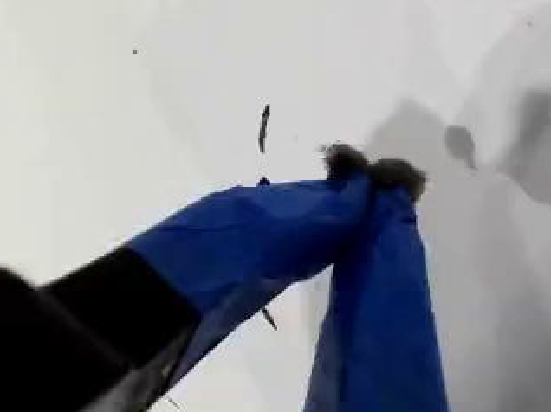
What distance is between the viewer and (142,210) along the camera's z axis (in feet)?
0.765

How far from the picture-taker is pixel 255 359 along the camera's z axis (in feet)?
0.683

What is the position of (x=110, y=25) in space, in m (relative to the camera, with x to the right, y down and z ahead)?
(-0.044, -0.048, 0.233)

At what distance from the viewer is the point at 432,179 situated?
0.169 meters

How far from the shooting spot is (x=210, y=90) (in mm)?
211

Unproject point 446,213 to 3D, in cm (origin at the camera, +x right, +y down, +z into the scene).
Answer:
(3.4, 0.2, 16.7)

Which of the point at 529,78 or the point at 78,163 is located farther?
the point at 78,163

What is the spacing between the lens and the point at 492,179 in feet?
0.523

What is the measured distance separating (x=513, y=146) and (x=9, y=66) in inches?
6.59

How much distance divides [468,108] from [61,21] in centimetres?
13.2

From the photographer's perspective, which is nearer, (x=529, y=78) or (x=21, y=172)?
(x=529, y=78)

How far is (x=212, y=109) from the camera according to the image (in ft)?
0.694

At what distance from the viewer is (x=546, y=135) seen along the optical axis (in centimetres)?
15.2

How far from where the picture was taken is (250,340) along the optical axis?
209 millimetres

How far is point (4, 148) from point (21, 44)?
0.033 meters

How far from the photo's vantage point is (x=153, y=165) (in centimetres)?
22.9

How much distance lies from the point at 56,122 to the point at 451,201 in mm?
133

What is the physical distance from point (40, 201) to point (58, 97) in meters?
0.032

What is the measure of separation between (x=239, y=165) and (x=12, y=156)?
9.4 centimetres

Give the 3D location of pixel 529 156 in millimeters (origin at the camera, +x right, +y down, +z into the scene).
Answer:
(47, -9, 154)
